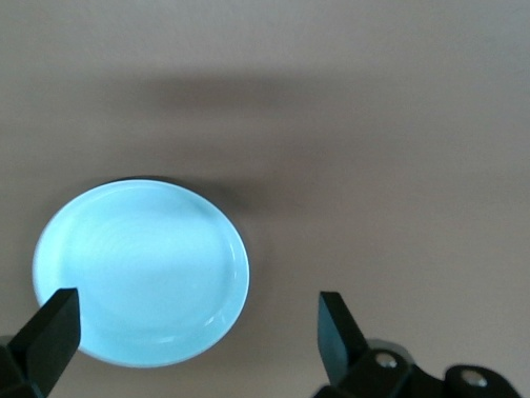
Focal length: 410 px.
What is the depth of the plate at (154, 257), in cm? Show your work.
Real span ≈ 18.4 cm
Edge pixels: (77, 197), (210, 347)
Span in the image = √((210 - 77)² + (347 - 197)²) = 200 px
Distance = focal length × real span / span in the image = 410 × 18.4 / 200 = 37.7 cm
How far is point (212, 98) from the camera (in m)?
0.333
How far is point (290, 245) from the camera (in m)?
0.373
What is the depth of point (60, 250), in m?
0.360
